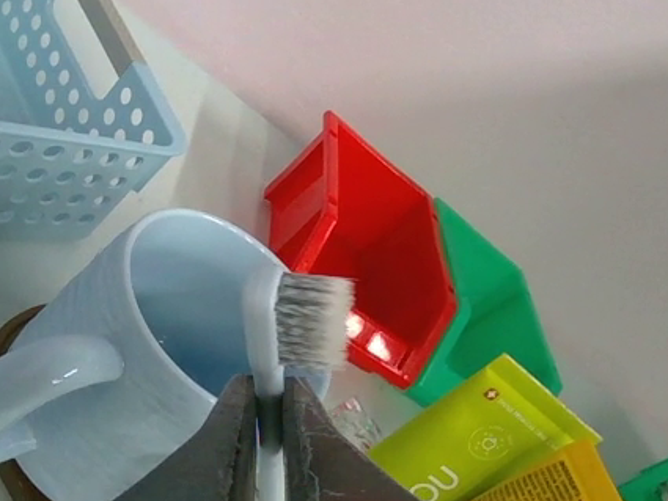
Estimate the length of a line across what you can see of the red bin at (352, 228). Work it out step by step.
Real span ≈ 17.5 cm
Edge pixels: (275, 179), (447, 327)
Apparent span = √((447 - 275)² + (327 - 179)²) = 227 px
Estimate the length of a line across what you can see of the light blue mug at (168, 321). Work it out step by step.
Real span ≈ 12.1 cm
Edge pixels: (20, 466), (253, 239)
Apparent span = √((253 - 20)² + (466 - 239)²) = 325 px
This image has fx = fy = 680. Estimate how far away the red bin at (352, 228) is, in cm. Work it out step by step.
Depth = focal length × real span / apparent span = 680 × 17.5 / 227 = 52.4 cm
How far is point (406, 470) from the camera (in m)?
0.224
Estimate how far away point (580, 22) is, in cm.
57.4
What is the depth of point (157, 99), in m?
0.350
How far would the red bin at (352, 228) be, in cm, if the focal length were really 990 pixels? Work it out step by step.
Depth = focal length × real span / apparent span = 990 × 17.5 / 227 = 76.3 cm
